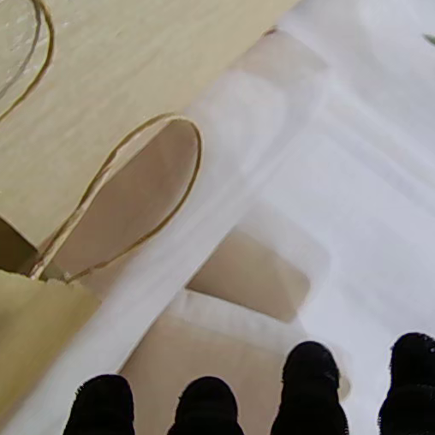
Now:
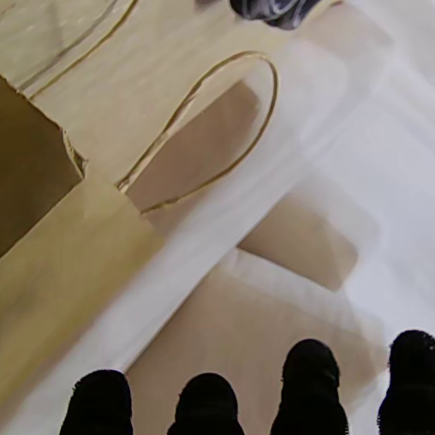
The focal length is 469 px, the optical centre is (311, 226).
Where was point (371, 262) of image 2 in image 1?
[324, 288]
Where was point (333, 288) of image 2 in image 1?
[287, 319]
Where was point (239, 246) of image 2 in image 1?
[188, 286]
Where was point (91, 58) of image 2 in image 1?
[5, 120]
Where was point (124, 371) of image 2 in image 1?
hidden
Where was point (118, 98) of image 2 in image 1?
[42, 153]
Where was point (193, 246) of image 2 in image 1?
[140, 291]
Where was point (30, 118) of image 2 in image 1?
out of view
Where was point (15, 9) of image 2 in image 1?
out of view
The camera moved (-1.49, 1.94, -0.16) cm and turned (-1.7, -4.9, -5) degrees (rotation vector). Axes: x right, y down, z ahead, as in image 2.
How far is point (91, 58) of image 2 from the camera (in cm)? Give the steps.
In image 1: (5, 120)
Lens distortion: small
Corrected for the turn = (5, 120) rotated by (1.7, 4.9, 5) degrees = (67, 87)
Disparity in y = 87 − 58 = 29 px
Pixels from centre = 87 − 226 = -139 px
Depth = (focal length × move down − pixels from centre × move ahead) / disparity = (469 × 1.94 − (-139) × (-0.16)) / 29 = (909.86 − 22.24) / 29 = 887.62 / 29 = 30.6 cm
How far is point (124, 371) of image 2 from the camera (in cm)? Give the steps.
In image 1: hidden, so can't triangulate
Depth ≈ 47.9 cm
